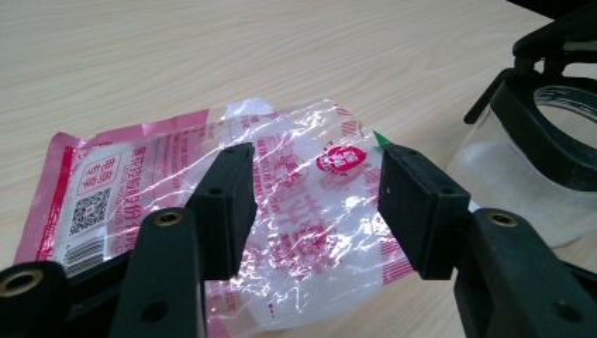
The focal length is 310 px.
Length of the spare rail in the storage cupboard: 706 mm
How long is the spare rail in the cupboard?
706 mm

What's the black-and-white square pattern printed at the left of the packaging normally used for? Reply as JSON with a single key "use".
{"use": "scanning with a phone or reader to open a link or get information"}

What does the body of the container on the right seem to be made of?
It looks like clear glass or plastic.

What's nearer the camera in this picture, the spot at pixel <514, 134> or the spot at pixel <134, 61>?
the spot at pixel <514, 134>

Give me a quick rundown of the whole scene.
A crinkled pink-and-white packet with printed text lies on a light wood-grain table. A clear container with a black rim and lid stands at the right. Two black gripper fingers reach in from the bottom of the frame.

